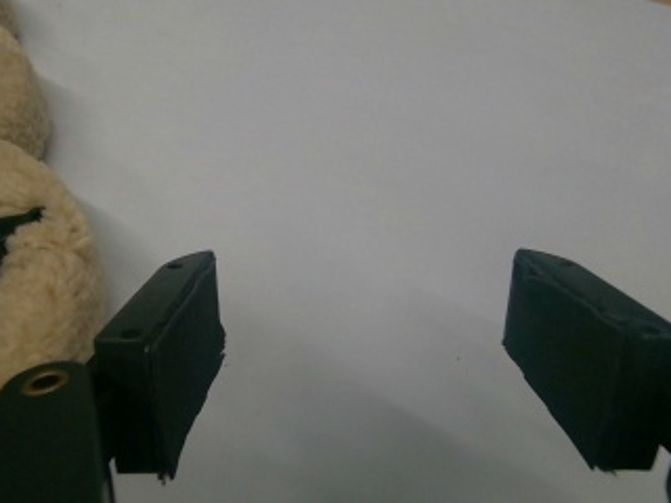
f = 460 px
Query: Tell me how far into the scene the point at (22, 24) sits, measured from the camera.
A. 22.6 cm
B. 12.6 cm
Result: A
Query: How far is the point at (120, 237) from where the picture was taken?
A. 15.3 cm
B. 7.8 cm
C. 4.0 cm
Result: A
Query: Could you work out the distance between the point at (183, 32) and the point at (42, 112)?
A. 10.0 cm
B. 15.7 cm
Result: A
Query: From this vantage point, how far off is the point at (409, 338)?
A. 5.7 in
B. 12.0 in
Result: A
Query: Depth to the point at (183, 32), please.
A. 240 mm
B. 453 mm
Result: A
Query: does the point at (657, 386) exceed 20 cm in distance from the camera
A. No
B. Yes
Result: A
